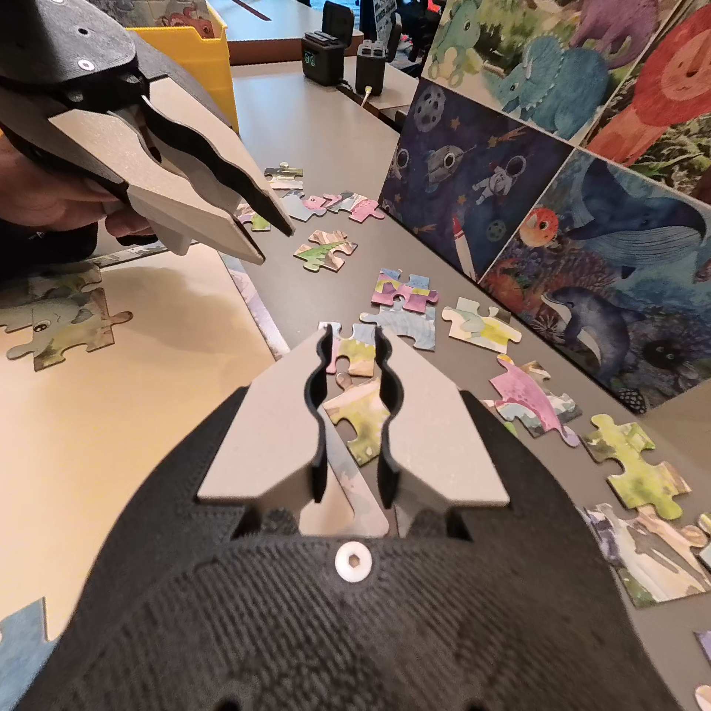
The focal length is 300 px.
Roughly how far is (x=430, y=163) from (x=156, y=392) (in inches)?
11.54

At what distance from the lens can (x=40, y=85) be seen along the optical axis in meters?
0.130

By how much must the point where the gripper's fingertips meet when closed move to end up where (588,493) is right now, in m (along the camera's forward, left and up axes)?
(0.026, -0.140, -0.097)

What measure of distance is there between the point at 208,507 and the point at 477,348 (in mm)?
217

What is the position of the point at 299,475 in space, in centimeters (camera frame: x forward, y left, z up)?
(6.8, 1.3, -2.7)

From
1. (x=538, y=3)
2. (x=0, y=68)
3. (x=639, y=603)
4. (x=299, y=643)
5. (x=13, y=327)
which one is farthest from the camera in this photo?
(x=13, y=327)

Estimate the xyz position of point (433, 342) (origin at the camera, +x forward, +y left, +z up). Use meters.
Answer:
(0.233, -0.061, 0.010)

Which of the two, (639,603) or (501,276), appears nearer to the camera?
(639,603)

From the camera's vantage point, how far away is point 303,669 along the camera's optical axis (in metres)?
0.039

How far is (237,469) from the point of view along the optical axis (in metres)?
0.069

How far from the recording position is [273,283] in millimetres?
258

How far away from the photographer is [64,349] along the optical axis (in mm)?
207

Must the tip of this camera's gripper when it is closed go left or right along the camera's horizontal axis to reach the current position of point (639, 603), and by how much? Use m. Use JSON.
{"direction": "right", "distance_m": 0.143}

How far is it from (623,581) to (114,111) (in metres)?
0.363

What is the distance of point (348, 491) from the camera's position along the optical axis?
17.0 cm

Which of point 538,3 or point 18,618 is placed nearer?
point 18,618

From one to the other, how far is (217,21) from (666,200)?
47.4 centimetres

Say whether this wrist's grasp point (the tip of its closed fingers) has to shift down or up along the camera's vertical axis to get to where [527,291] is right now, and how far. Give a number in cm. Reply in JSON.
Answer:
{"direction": "up", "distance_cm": 3.7}

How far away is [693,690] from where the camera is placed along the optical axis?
134mm

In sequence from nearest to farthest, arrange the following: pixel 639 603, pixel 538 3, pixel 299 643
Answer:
pixel 299 643
pixel 639 603
pixel 538 3

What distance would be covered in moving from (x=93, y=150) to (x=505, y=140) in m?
0.257

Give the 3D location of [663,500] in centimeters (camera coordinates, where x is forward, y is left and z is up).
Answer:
(17.7, -18.3, -8.6)

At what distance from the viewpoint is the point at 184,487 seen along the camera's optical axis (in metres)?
0.065

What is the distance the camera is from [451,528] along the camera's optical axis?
0.064 meters

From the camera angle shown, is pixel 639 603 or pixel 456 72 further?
pixel 456 72

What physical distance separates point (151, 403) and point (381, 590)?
197 millimetres

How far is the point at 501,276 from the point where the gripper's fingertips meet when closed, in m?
0.168
